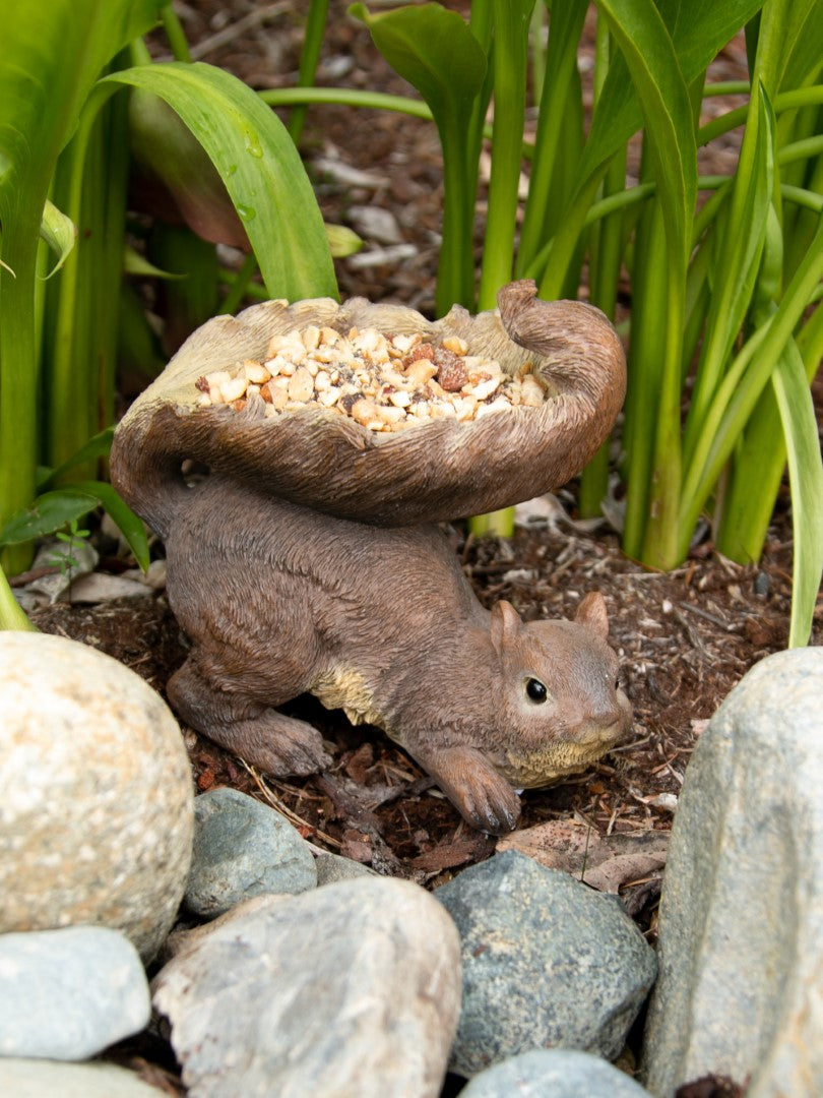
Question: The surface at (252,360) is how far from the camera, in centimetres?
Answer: 71.2

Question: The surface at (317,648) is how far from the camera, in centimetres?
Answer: 71.2

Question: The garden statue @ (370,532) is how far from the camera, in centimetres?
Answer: 71.0

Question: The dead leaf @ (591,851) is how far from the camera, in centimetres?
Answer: 70.6

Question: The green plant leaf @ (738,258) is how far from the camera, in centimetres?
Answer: 76.6

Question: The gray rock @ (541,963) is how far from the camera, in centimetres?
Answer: 61.8

